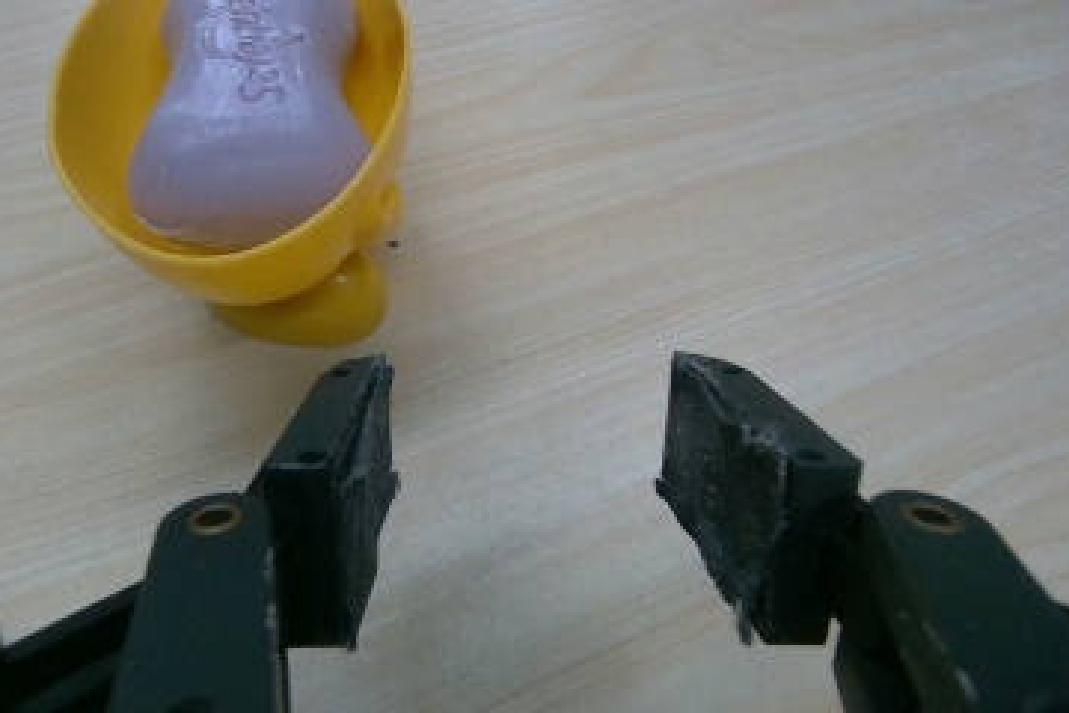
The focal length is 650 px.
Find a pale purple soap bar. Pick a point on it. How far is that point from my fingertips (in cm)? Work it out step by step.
Where the fingertips would meet: pixel (533, 399), depth: about 11.4 cm
Pale purple soap bar: pixel (253, 144), depth: about 12.4 cm
Forward = object depth - fingertip depth = 12.4 - 11.4 = 1.0 cm
Right of the fingertips: about -5.3 cm
Down from the fingertips: about -4.9 cm
Total distance = sqrt(forward^2 + right^2 + down^2) = sqrt(1.0^2 + (-5.3)^2 + (-4.9)^2) = 7.3 cm
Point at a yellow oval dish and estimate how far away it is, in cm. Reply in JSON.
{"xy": [292, 289], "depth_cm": 12.9}
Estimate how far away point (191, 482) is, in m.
0.146
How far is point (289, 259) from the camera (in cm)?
11.9
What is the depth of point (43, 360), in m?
0.164
